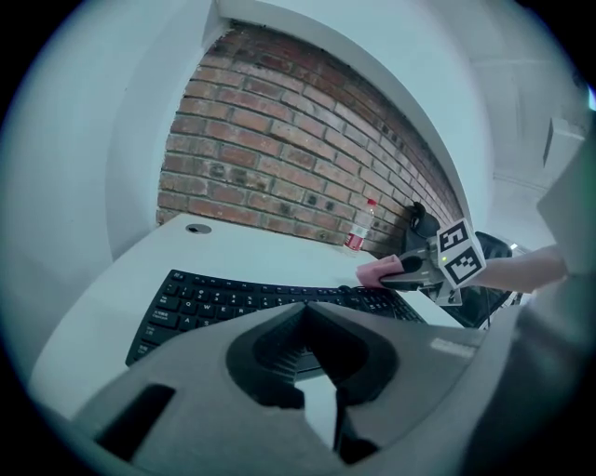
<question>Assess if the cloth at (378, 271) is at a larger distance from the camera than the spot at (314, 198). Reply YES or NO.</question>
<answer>NO</answer>
